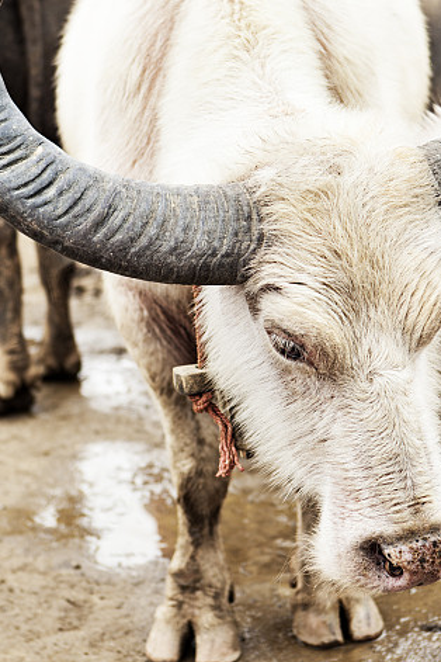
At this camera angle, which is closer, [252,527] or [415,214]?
[415,214]

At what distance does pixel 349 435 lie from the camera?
8.39 ft

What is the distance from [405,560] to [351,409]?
1.13 feet

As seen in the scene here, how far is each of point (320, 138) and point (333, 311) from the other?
0.43 metres

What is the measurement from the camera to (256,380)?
2.79 metres

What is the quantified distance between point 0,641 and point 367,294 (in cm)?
181

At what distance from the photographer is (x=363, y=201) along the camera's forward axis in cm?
250

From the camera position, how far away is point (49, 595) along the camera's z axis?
3824 mm

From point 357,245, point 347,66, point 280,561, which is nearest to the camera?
point 357,245

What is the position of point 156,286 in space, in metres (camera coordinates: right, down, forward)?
(-0.18, -0.13, 3.21)

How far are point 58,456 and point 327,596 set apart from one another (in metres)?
1.79

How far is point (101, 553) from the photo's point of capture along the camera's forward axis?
4.09 metres

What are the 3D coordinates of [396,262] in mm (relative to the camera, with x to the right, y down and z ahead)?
(392, -153, 2497)

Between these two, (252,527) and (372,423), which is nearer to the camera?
(372,423)

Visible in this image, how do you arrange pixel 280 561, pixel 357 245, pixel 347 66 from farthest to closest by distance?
pixel 280 561 > pixel 347 66 > pixel 357 245

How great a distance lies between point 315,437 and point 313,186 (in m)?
0.59

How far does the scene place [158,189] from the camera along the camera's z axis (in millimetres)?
2530

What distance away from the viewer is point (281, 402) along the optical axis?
9.00ft

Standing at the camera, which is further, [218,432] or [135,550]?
[135,550]

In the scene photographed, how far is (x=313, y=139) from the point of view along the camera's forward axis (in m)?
2.62

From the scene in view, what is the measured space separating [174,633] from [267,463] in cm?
87

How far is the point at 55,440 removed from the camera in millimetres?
4976

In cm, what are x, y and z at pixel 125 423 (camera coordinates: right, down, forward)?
(-42, 41, 510)
